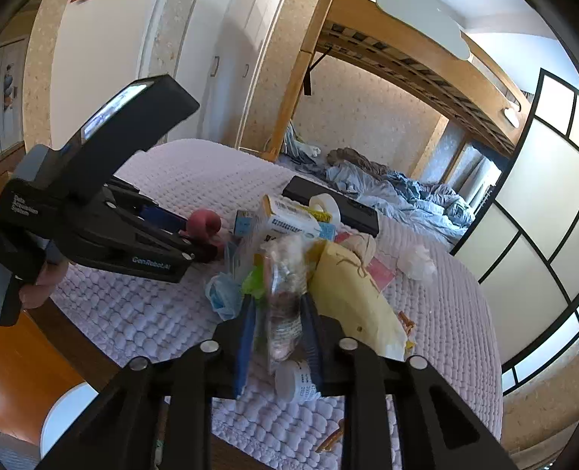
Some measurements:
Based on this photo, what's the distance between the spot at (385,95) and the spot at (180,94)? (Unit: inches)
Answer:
113.1 in.
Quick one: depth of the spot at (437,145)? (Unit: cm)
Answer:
233.0 cm.
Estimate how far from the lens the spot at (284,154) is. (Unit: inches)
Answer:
68.5 in.
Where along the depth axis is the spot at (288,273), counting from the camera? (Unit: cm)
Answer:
13.0 cm.
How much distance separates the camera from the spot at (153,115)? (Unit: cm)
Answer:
8.6 cm.
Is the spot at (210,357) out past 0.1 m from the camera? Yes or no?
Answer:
No.
